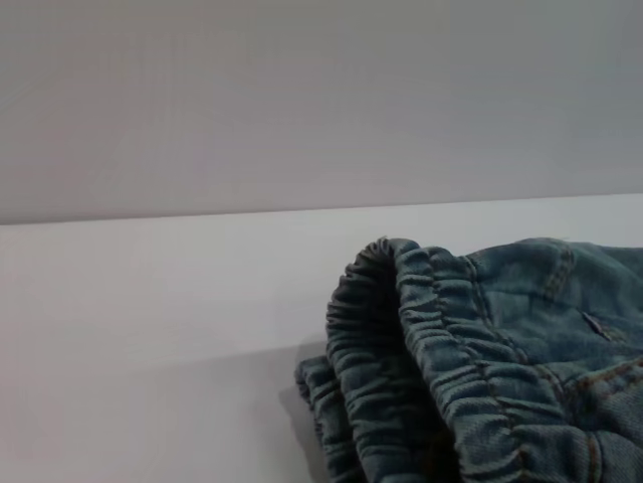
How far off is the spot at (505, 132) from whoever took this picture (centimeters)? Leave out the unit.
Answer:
43.6
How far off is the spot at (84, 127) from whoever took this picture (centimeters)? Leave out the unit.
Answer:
33.3
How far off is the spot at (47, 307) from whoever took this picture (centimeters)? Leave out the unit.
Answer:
30.4
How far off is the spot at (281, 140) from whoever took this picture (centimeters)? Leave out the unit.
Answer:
37.7
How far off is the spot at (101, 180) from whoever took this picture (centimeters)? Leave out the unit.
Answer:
35.5
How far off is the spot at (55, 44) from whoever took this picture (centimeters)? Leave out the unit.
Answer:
30.3
